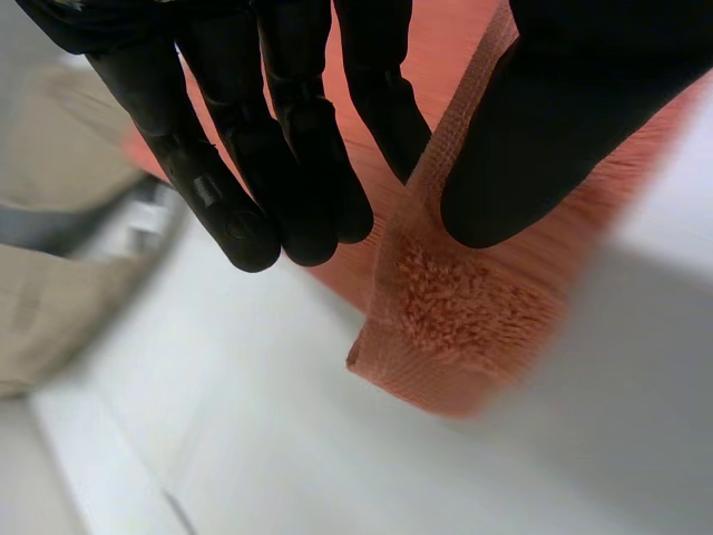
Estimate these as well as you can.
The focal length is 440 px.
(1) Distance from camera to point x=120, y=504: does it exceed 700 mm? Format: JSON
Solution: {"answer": false}
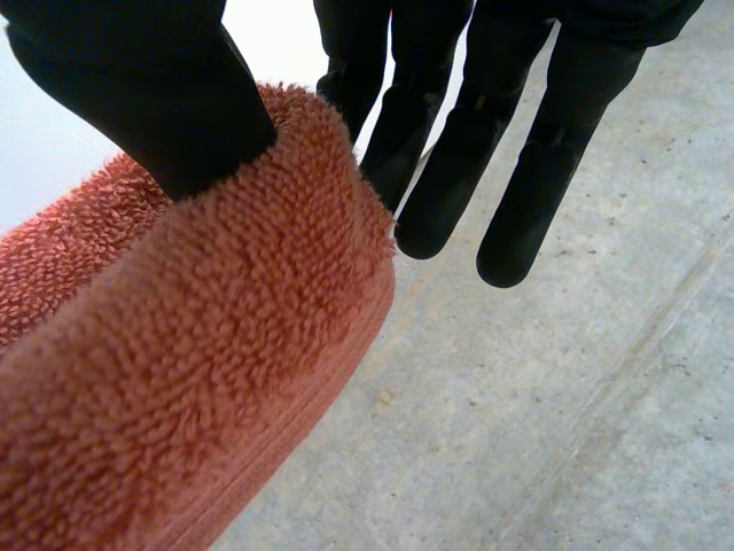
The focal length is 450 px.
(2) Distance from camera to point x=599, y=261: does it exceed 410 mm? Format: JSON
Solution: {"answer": true}
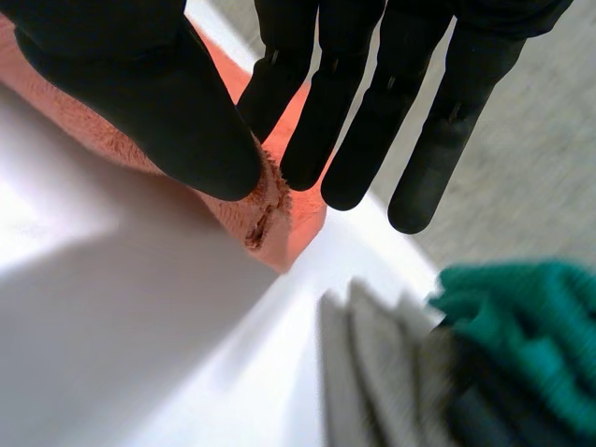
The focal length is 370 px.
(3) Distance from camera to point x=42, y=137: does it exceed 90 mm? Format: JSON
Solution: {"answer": true}
